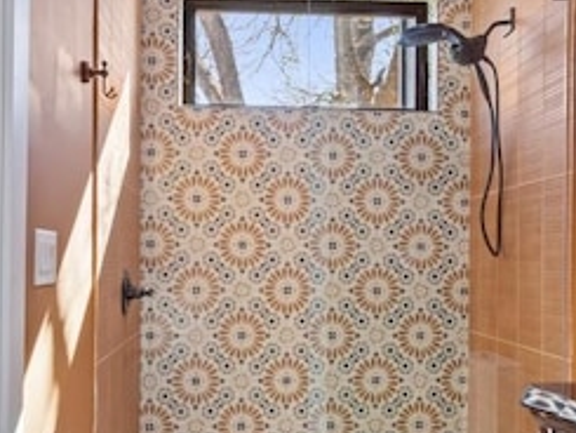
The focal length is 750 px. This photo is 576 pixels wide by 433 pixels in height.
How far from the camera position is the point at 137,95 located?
2.85m

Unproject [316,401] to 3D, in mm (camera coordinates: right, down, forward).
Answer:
(109, 731, 2891)

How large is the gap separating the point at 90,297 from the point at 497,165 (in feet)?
4.95

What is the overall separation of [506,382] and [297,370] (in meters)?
0.82

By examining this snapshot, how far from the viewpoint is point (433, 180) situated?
2947 mm

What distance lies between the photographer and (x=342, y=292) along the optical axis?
2914 mm

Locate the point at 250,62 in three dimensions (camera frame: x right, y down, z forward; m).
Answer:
(-0.15, -0.60, 2.98)

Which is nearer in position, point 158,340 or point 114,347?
point 114,347

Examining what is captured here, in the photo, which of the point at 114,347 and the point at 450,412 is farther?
the point at 450,412

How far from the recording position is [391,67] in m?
3.00

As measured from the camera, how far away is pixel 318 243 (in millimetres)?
2934

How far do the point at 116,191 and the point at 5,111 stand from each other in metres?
1.13

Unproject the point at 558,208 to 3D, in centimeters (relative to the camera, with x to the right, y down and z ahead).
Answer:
(77, -2, 215)

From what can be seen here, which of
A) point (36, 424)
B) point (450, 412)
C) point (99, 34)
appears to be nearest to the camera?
point (36, 424)

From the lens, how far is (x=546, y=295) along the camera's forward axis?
220cm

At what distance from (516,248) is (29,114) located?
5.46ft

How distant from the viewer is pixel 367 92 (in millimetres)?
2974

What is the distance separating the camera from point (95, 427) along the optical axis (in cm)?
200

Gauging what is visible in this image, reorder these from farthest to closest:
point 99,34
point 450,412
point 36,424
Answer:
1. point 450,412
2. point 99,34
3. point 36,424

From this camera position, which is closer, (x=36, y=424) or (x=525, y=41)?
(x=36, y=424)

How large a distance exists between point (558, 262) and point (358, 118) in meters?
1.08

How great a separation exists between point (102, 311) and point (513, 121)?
4.84ft

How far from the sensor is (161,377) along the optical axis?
2883mm
